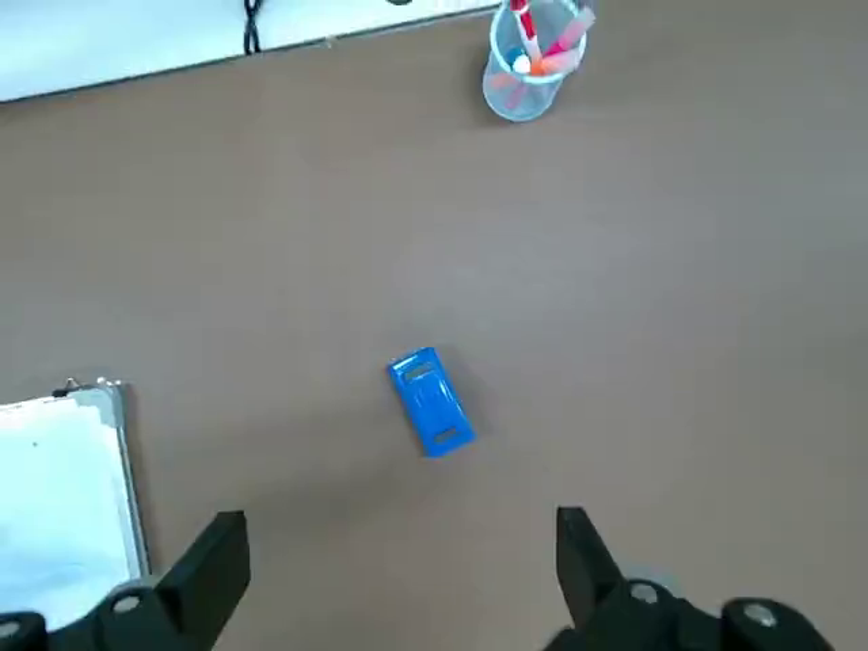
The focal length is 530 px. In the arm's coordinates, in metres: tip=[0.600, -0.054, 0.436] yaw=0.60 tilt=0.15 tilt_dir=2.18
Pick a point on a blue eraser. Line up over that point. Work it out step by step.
Blue eraser: pixel (421, 379)
Going straight down, the gripper lands at: (429, 392)
Gap right in the picture ~ -0.009 m
Gap up in the picture ~ 0.013 m
Picture right, in the arm's axes = (cos(yaw), sin(yaw)) = (cos(0.60), sin(0.60)) = (0.825, 0.565)
Picture up, in the arm's axes = (-sin(yaw), cos(yaw)) = (-0.565, 0.825)
Move = gap right * picture right + gap up * picture up = -0.009 * (0.825, 0.565) + 0.013 * (-0.565, 0.825) = (-0.015, 0.006) m
New position = tip + move = (0.600, -0.054) + (-0.015, 0.006) = (0.585, -0.048) m
Distance to move = sqrt((-0.015)**2 + 0.006**2) = 0.016 m
Lined up to begin with (within 0.02 m)? 0.016 < 0.02, so yes
